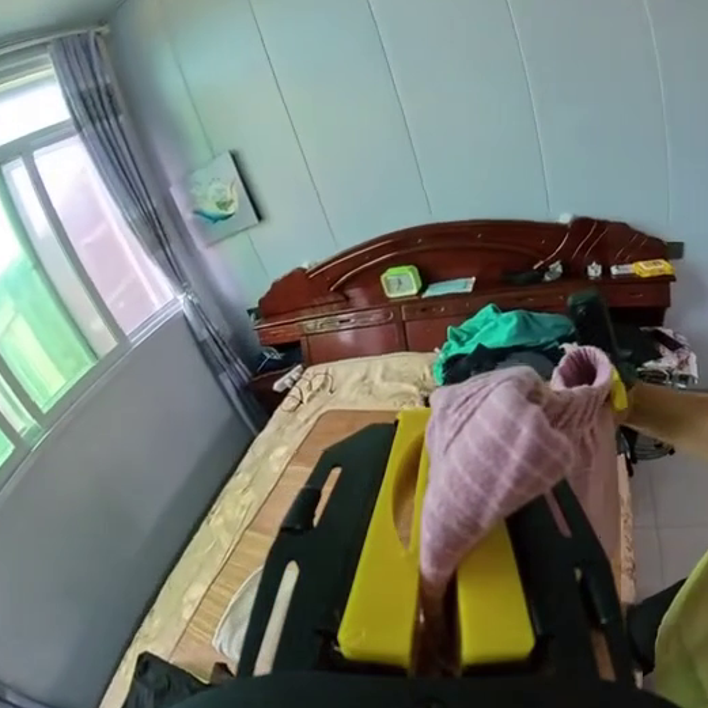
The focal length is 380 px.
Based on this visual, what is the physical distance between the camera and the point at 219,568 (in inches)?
60.90

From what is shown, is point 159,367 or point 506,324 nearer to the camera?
point 506,324

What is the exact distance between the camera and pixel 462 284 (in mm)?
2155

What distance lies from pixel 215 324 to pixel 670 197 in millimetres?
3398

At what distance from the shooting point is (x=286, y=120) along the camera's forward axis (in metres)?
2.257

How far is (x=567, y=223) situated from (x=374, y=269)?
120.5 centimetres

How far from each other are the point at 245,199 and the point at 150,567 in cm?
276.2

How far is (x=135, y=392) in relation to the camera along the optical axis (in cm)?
268.7

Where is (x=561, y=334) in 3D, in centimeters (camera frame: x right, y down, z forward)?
(102.3, -12.3, 171.9)

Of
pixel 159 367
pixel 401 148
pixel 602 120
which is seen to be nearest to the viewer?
pixel 602 120

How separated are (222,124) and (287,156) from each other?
0.602 m

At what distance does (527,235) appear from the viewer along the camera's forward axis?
6.179 ft

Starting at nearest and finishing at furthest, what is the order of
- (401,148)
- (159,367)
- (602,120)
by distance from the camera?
1. (602,120)
2. (401,148)
3. (159,367)

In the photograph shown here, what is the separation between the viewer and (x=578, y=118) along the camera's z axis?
1.507 metres

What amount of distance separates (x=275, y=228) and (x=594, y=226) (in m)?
2.109

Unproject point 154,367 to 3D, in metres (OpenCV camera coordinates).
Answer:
(-1.579, 0.060, 2.862)

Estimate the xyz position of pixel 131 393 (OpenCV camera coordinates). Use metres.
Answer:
(-1.682, 0.233, 2.660)

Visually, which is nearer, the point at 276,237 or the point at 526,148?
the point at 526,148

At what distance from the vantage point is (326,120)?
2145 mm

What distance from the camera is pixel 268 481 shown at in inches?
77.64

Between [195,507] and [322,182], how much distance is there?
2606 millimetres

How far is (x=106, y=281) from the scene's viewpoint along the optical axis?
2.738 metres

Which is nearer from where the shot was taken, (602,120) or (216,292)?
(602,120)
